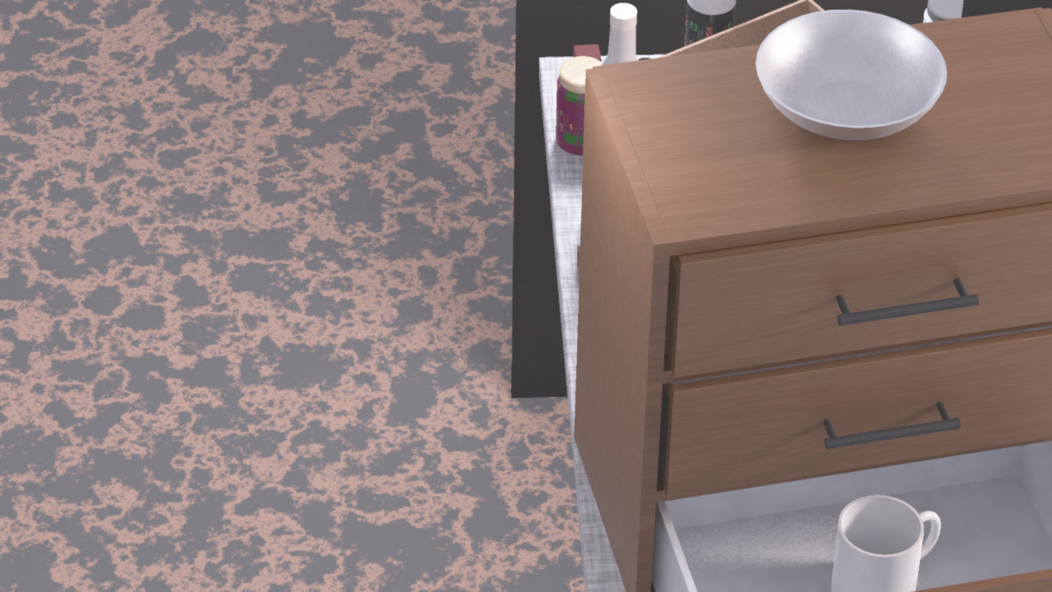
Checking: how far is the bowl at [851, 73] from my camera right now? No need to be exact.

3.2 metres

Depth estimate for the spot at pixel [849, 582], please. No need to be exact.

3.3 metres

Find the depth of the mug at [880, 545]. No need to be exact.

3.3 metres

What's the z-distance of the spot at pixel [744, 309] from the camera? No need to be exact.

3.1 metres

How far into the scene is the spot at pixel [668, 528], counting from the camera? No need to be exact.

3.2 metres

